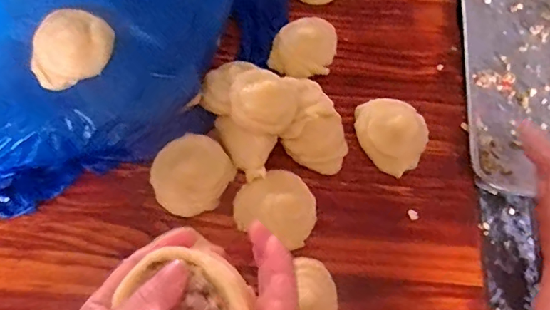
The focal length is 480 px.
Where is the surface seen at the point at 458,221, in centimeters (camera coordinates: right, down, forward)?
(20.7, 7.6, 54.7)

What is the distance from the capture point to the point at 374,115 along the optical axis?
1.865 ft

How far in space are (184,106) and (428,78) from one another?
1.027 ft

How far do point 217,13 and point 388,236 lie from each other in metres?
0.340

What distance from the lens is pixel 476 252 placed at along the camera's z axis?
1.743 ft

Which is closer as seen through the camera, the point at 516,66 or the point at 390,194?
the point at 390,194

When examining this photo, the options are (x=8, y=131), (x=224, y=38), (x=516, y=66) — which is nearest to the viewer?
(x=8, y=131)

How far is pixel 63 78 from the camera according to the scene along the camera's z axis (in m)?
0.478

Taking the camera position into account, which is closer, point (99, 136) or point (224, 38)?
point (99, 136)

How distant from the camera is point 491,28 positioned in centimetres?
69.8

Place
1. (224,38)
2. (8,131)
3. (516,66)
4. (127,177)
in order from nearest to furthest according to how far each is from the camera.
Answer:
(8,131)
(127,177)
(224,38)
(516,66)

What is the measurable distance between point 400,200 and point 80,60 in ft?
1.232

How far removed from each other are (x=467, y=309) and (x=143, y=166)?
1.245ft

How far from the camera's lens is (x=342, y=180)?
1.840 feet

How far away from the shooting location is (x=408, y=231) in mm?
542

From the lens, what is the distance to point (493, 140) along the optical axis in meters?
0.620

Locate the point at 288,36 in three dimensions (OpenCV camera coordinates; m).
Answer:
(0.017, -0.149, 0.606)

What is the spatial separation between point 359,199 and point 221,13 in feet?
0.943

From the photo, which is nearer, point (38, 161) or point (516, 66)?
point (38, 161)

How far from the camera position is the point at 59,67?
470 mm

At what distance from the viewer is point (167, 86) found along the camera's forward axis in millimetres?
546

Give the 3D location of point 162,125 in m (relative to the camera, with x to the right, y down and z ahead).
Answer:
(-0.125, -0.033, 0.535)

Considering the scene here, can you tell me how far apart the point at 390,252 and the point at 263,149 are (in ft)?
0.586
